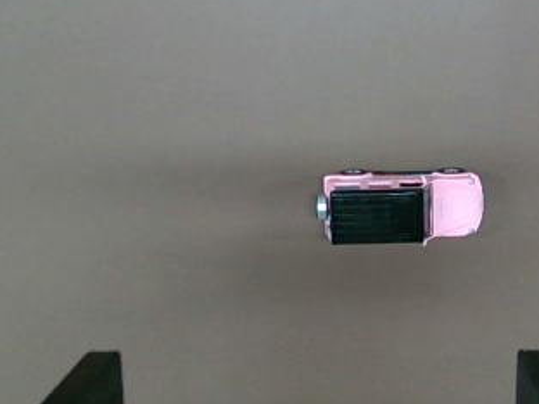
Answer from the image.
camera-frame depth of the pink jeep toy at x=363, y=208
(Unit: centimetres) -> 50.1 cm
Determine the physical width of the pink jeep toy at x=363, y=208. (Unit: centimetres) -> 5.5 cm
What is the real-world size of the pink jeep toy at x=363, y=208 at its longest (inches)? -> 5.1 in
